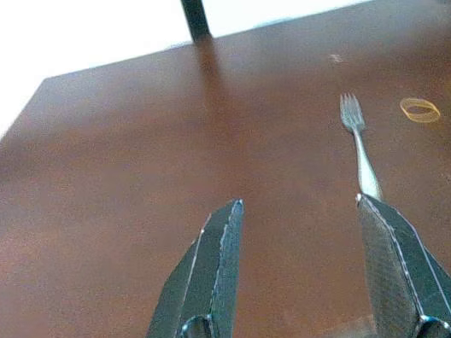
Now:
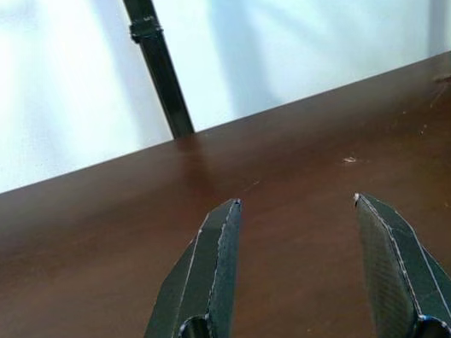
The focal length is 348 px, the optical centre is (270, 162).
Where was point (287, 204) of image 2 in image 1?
[276, 84]
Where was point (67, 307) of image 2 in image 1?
[119, 141]
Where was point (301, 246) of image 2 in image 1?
[279, 107]
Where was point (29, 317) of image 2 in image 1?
[96, 145]
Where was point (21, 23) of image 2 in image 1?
out of view
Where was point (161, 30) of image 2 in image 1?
out of view
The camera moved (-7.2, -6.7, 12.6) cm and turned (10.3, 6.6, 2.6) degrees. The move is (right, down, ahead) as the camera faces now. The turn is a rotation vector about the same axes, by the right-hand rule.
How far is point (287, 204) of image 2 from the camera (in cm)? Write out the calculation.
Match in image 1: (276, 84)
Lens distortion: small
Corrected for the turn = (276, 84) rotated by (-10.3, -6.6, -2.6) degrees = (234, 148)
Shift in y = 148 - 204 = -56 px
Pixels from centre = 148 - 162 = -14 px
Depth = (focal length × move down - pixels from centre × move ahead) / shift = (348 × (-6.7) - (-14) × 12.6) / (-56) = (-2331.6 - (-176.4)) / (-56) = -2155.2 / (-56) = 38.5 cm
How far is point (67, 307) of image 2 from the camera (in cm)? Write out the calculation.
Match in image 1: (119, 141)
Lens distortion: small
Corrected for the turn = (119, 141) rotated by (-10.3, -6.6, -2.6) degrees = (68, 213)
Shift in y = 213 - 307 = -94 px
Pixels from centre = 213 - 162 = 51 px
Depth = (focal length × move down - pixels from centre × move ahead) / shift = (348 × (-6.7) - 51 × 12.6) / (-94) = (-2331.6 - 642.6) / (-94) = -2974.2 / (-94) = 31.6 cm
